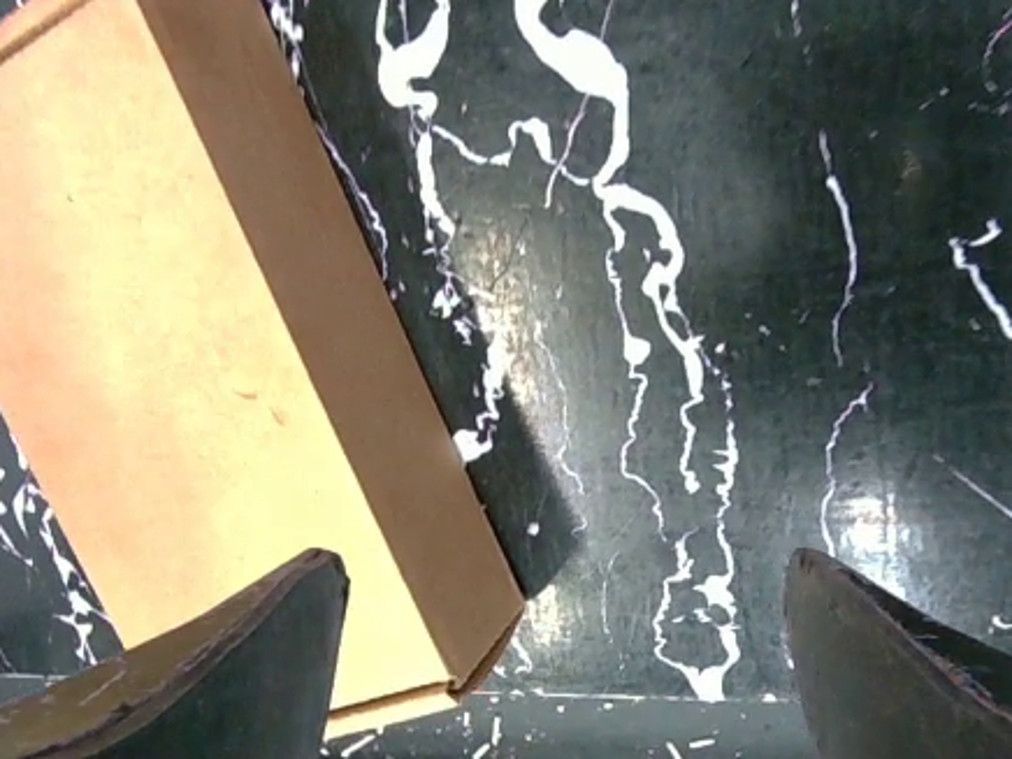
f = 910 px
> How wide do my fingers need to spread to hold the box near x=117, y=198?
10.2 cm.
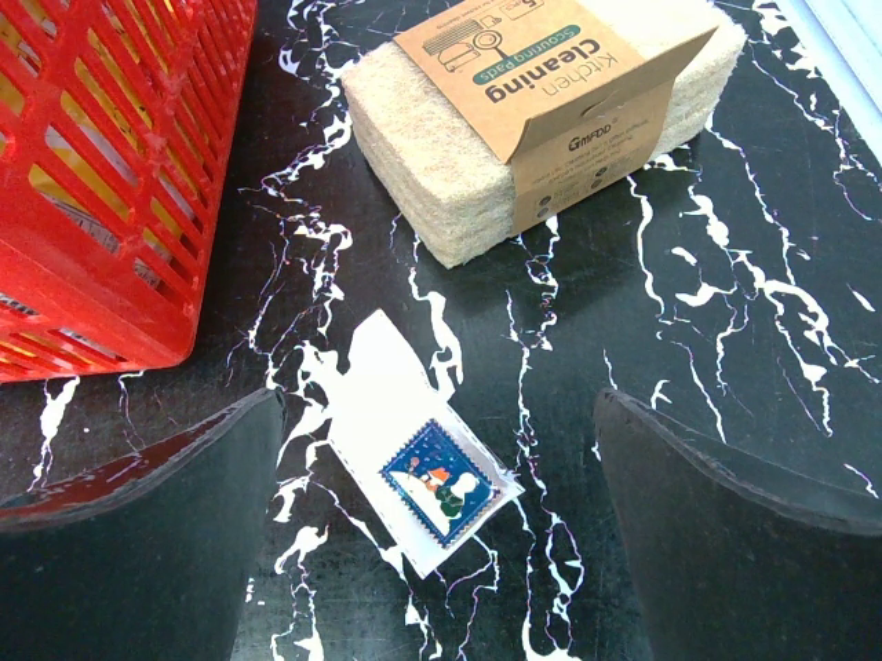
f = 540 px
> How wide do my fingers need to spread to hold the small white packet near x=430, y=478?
4.5 cm.
